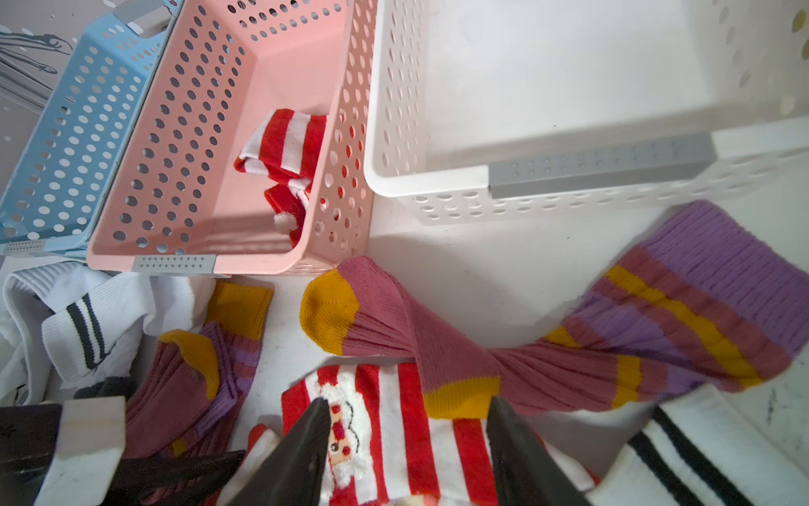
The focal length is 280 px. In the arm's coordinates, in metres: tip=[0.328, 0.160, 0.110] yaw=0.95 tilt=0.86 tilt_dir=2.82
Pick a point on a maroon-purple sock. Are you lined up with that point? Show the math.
Maroon-purple sock: pixel (547, 363)
Going straight down, the gripper lands at: (441, 394)
Error right in the image: about 0.054 m
Error up in the image: about 0.014 m
Image right, in the arm's axes = (cos(yaw), sin(yaw)) = (cos(0.95), sin(0.95)) = (0.582, 0.813)
Image up, in the arm's axes = (-sin(yaw), cos(yaw)) = (-0.813, 0.582)
Move = error right * image right + error up * image up = 0.054 * (0.582, 0.813) + 0.014 * (-0.813, 0.582) = (0.020, 0.052) m
New position = tip + move = (0.328, 0.160) + (0.020, 0.052) = (0.348, 0.212) m
Distance to move = sqrt(0.020^2 + 0.052^2) = 0.056 m
Lined up (within 0.02 m)? 0.056 >= 0.02, so no
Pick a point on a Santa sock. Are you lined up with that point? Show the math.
Santa sock: pixel (385, 419)
Going straight down, the gripper lands at: (441, 394)
Error right in the image: about -0.042 m
Error up in the image: about -0.017 m
Image right, in the arm's axes = (cos(yaw), sin(yaw)) = (cos(0.95), sin(0.95)) = (0.582, 0.813)
Image up, in the arm's axes = (-sin(yaw), cos(yaw)) = (-0.813, 0.582)
Move = error right * image right + error up * image up = -0.042 * (0.582, 0.813) + (-0.017) * (-0.813, 0.582) = (-0.011, -0.044) m
New position = tip + move = (0.328, 0.160) + (-0.011, -0.044) = (0.317, 0.116) m
Distance to move = sqrt((-0.011)^2 + (-0.044)^2) = 0.045 m
Lined up (within 0.02 m)? 0.045 >= 0.02, so no
